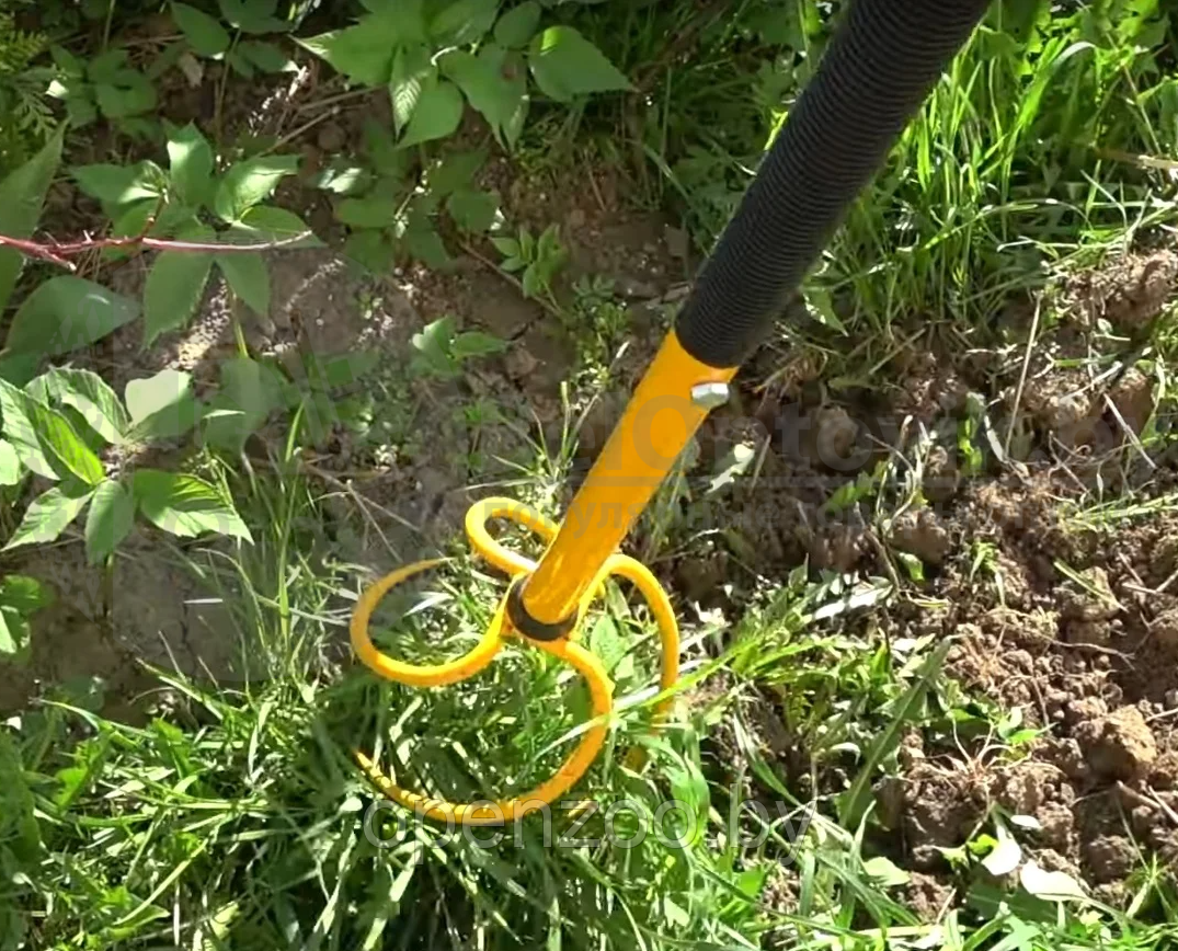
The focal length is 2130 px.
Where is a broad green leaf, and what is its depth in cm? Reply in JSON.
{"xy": [185, 504], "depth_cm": 109.1}
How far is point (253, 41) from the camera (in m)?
1.28
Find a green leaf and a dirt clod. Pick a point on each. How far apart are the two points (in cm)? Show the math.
Green leaf: at (365, 46), depth ≈ 118.7 cm
Dirt clod: at (1118, 744), depth ≈ 121.6 cm
Gap in the image plane ≈ 57.9 cm
Depth gap = 121.6 − 118.7 = 2.9 cm
Distance = √(gap in the image plane² + depth gap²) = √(57.9² + 2.9²) = 58.0 cm
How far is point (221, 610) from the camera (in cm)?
120.4
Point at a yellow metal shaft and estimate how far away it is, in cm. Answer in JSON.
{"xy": [622, 479], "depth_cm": 103.4}
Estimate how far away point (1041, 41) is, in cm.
132.5
